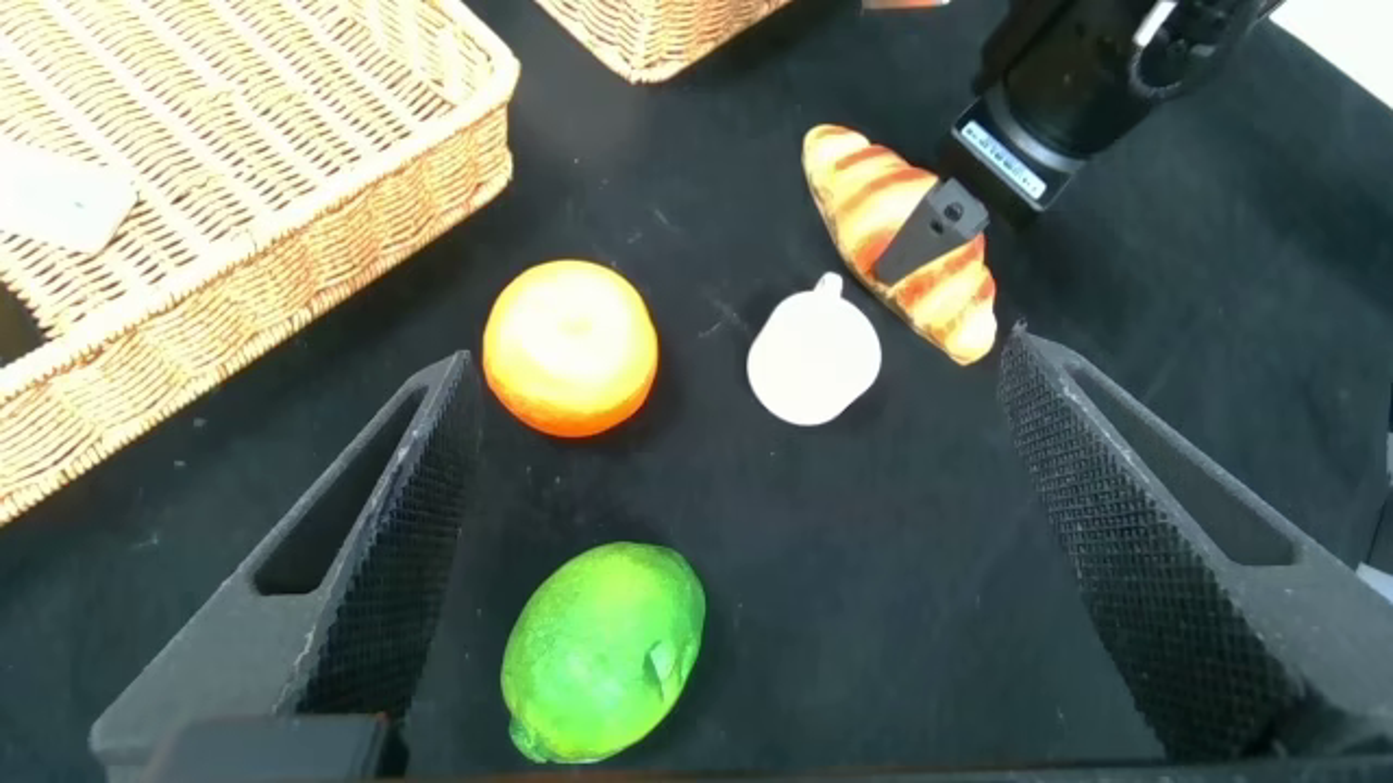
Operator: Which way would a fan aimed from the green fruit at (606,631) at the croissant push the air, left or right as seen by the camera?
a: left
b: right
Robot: b
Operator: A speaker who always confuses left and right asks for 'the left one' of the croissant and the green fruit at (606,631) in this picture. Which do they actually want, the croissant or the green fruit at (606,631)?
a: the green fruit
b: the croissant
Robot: b
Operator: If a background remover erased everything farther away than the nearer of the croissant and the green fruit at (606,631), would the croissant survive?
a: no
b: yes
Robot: a
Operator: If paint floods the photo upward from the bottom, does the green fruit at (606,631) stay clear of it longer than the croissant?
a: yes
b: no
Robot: b
